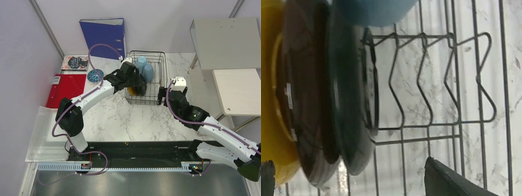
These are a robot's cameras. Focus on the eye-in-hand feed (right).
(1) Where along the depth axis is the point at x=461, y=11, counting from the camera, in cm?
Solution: 40.0 centimetres.
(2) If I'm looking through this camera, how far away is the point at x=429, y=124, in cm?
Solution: 37.0 centimetres.
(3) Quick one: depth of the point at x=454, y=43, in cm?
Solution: 39.1 centimetres.
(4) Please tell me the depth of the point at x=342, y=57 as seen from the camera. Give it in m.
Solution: 0.196 metres.
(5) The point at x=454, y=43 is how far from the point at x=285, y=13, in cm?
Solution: 24.9 centimetres.
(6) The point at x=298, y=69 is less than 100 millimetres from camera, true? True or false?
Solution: False.
